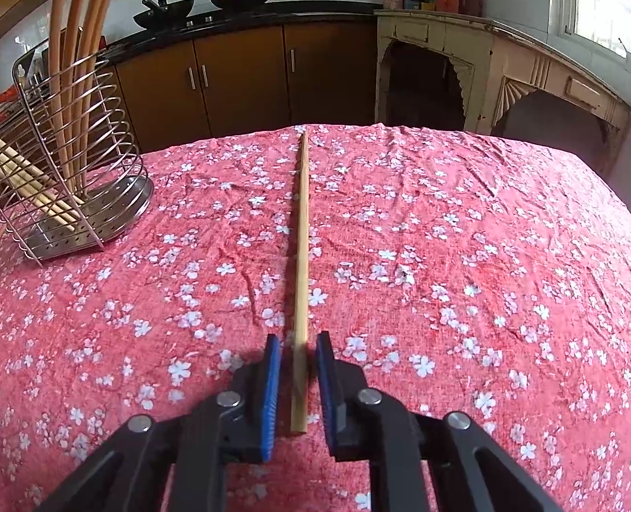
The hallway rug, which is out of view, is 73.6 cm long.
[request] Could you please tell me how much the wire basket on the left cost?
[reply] I'm afraid I can't tell the basket's price from the photo.
[request] For this image, determine the depth of the point at 264,71. Reply in plain English.
[reply] In this image, the depth of the point at 264,71 is roughly 106 centimetres.
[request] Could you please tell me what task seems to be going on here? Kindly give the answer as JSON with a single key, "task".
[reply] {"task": "picking up a thin wooden stick from a table"}
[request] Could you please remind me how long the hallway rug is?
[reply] The hallway rug is 73.6 cm long.
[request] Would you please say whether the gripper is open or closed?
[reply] The gripper is open, with a gap between its two fingers.
[request] Does the chopstick @ 300,295 fall at a range of less than 20 centimetres from the camera? Answer yes or no.
[reply] Yes
[request] The point at 310,362 is how far from the camera? Reply in plain English.
[reply] In this image, the depth of the point at 310,362 is roughly 12 centimetres.
